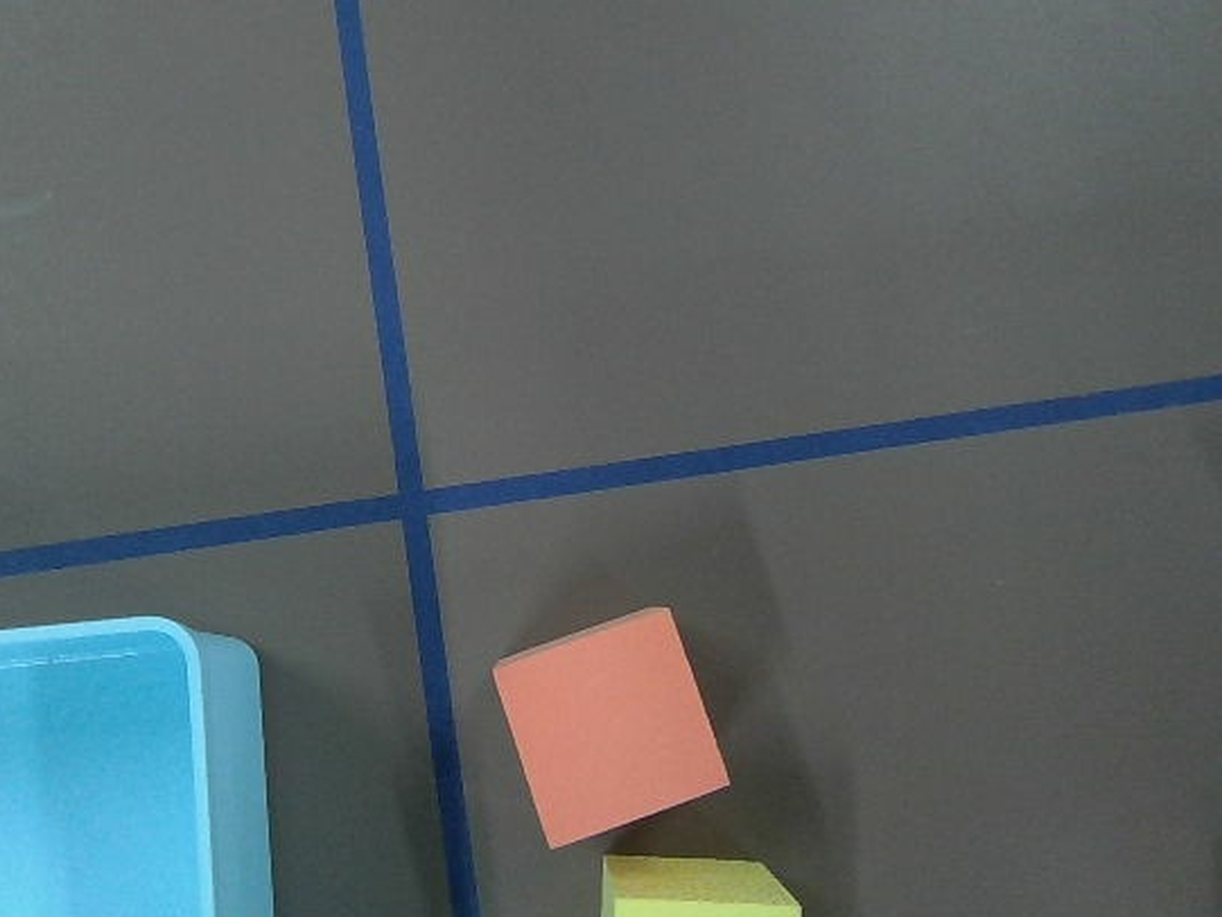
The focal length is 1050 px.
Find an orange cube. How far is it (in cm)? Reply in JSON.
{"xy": [604, 701], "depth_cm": 34.7}
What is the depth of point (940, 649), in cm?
40.7
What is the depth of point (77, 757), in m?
0.400
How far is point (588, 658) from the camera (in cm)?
34.9
